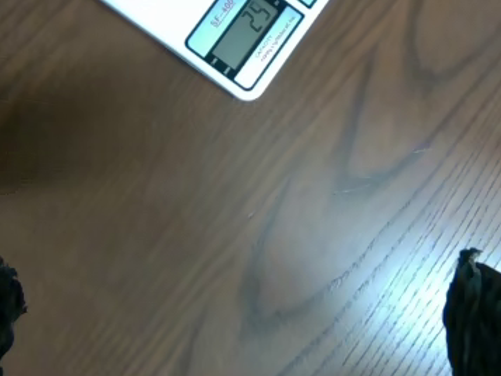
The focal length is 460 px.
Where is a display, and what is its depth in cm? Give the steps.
Pixel: (258, 13)
Edge pixels: (223, 61), (267, 2)
Apparent size = √((267 - 223)² + (61 - 2)²) = 74 px
True size ≈ 5.1 cm
Depth = focal length · true size / apparent size = 460 · 5.1 / 74 = 31.7 cm
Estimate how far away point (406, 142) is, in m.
0.324
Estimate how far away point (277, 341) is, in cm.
30.4
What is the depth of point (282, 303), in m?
0.307
